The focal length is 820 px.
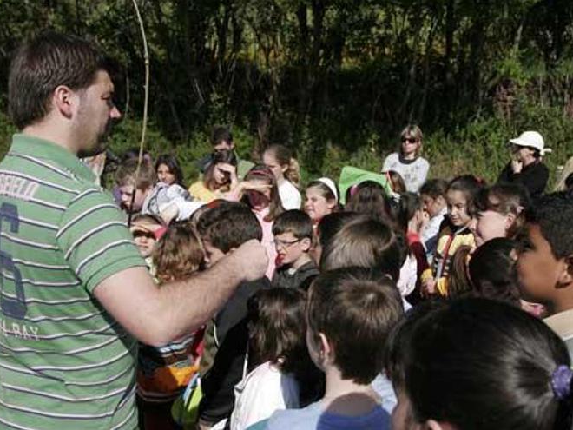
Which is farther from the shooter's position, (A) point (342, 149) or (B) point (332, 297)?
(A) point (342, 149)

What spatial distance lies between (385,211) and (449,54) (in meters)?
8.18

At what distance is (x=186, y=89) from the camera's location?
1334 cm

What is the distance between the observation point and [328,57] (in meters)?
13.1

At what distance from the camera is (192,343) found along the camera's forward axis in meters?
4.28

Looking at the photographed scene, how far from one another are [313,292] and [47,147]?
93 cm

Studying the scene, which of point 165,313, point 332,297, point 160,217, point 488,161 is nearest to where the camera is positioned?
point 165,313

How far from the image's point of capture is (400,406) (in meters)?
1.73

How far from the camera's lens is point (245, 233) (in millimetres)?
4056

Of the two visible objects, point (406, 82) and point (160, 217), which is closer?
point (160, 217)

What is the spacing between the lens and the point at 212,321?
12.3 ft

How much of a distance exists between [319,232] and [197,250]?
0.70 meters

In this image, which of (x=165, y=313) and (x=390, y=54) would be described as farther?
(x=390, y=54)

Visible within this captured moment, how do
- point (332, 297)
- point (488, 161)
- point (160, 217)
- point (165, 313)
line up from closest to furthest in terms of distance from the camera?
point (165, 313), point (332, 297), point (160, 217), point (488, 161)

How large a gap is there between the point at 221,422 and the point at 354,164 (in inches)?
341

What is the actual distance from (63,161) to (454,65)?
11464 millimetres

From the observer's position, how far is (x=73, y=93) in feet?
7.41

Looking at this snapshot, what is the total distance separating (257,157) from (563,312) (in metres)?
9.96

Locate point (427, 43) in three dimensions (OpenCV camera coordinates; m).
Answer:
(2.21, -2.70, 12.82)

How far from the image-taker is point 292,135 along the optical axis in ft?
41.9

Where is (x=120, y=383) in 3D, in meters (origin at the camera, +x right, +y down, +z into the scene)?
(-0.47, 0.48, 2.33)

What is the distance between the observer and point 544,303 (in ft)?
8.29

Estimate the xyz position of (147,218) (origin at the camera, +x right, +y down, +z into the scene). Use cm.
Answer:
(-91, 2, 536)
